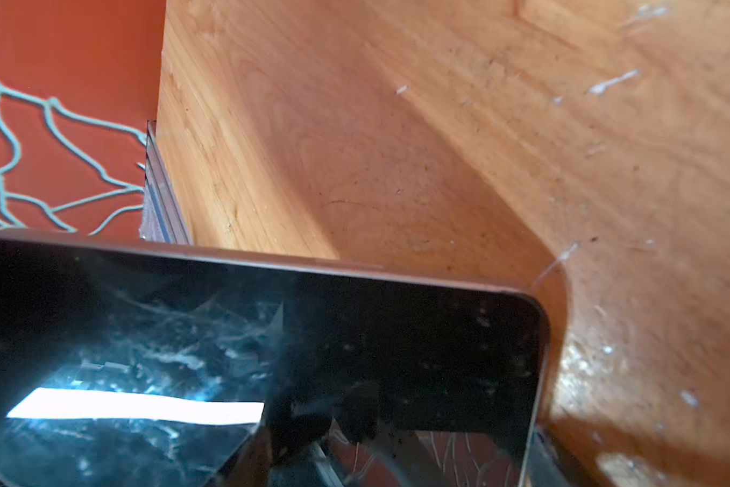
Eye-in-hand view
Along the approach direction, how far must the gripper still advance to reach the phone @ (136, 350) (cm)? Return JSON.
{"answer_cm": 1.3}
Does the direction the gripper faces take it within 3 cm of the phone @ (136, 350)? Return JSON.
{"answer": false}
